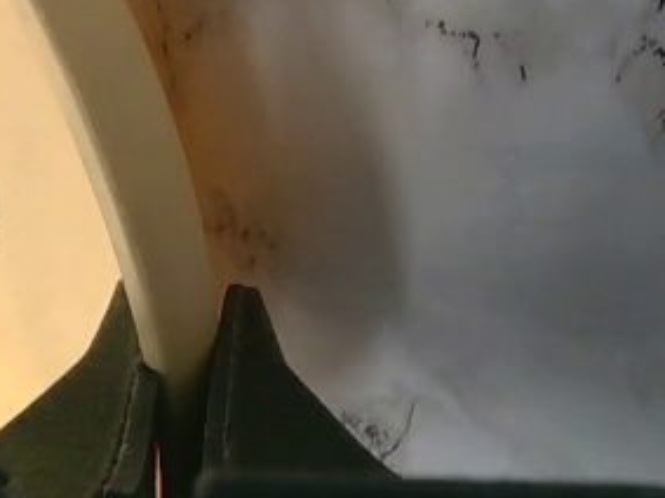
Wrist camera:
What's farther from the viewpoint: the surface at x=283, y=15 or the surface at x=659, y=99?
the surface at x=283, y=15
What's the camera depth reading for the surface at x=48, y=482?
approx. 7.3 centimetres
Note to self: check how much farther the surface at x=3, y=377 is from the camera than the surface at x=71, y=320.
approx. 2.8 centimetres
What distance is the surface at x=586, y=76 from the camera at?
approx. 11.1 centimetres
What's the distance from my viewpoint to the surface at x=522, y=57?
approx. 11.4 centimetres
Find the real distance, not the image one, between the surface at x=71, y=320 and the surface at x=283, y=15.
approx. 7.7 centimetres
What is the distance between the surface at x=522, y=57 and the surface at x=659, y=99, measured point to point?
approx. 1.6 centimetres
